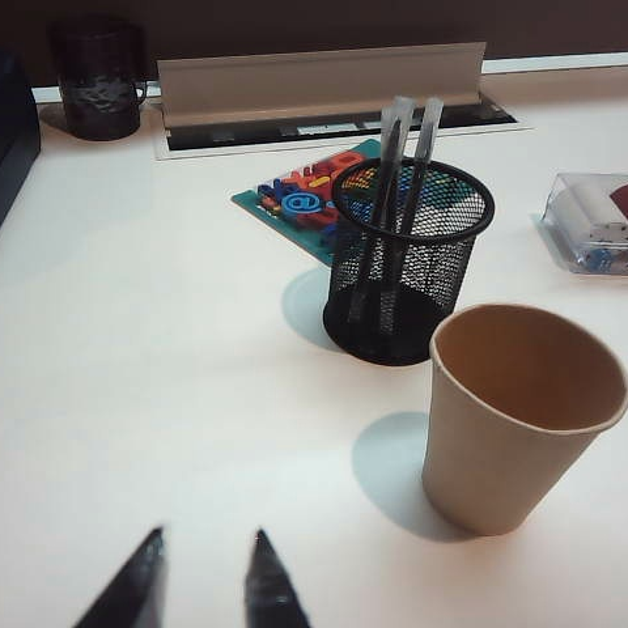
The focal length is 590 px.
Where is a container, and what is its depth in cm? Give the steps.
Position in the image: (410, 268)
Opposite edges: (334, 257), (466, 267)
Apparent size = sqrt((466 - 334)**2 + (267 - 257)**2) = 132 px
Actual size ~ 7.5 cm
Distance from the camera = focal length * actual size / apparent size = 590 * 7.5 / 132 = 33.5 cm
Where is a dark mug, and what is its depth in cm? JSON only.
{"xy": [100, 75], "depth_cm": 56.5}
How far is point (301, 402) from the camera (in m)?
0.347
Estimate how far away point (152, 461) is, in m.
0.315
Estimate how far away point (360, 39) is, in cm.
67.4
